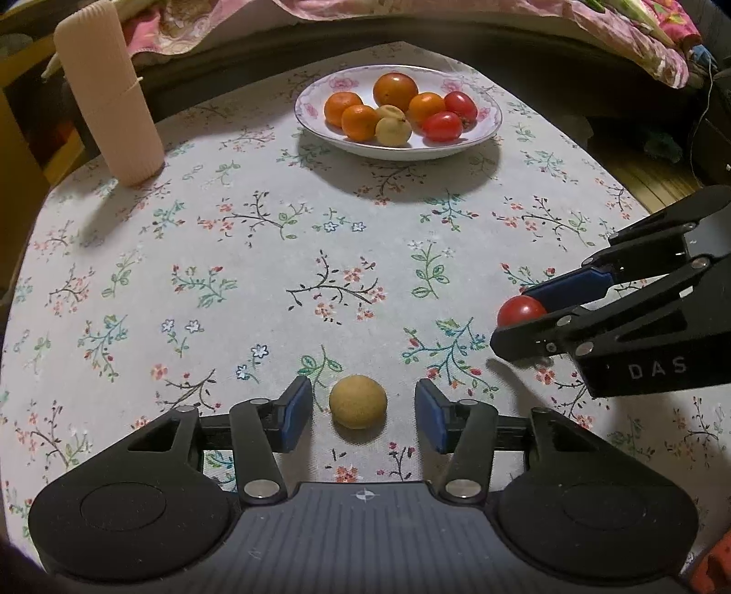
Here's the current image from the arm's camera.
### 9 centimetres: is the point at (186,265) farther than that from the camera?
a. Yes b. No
a

